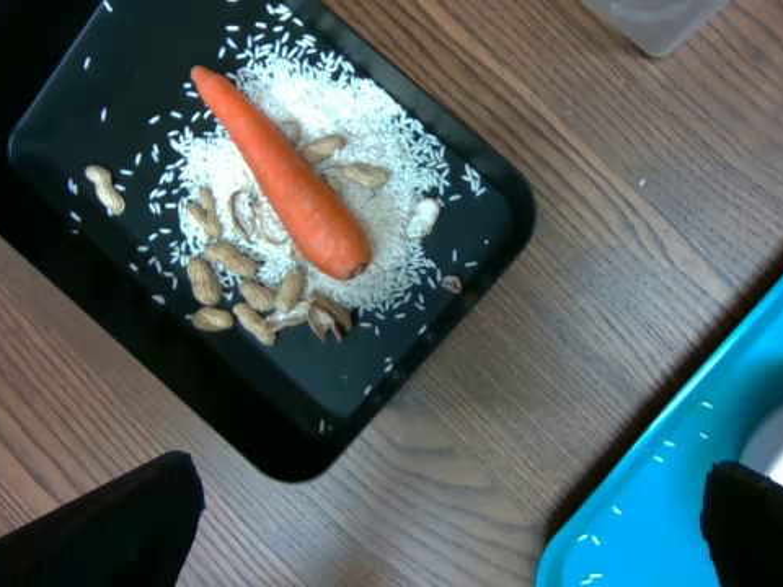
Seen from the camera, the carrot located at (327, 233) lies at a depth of 237 mm.
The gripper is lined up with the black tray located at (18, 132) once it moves 239 mm to the left and 25 mm up.
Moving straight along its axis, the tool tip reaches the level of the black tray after 227 mm.
